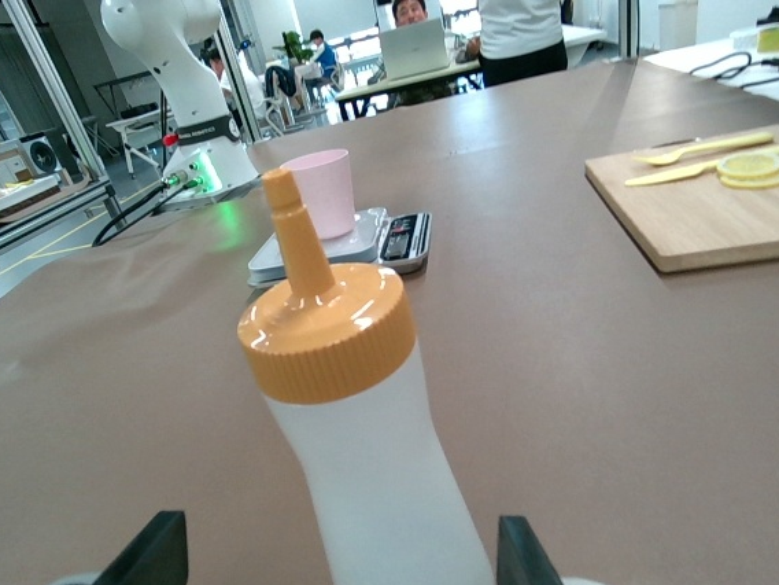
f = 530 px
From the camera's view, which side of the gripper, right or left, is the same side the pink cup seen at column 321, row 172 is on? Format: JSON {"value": "left"}
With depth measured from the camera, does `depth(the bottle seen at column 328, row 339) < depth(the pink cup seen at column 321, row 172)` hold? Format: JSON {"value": "yes"}
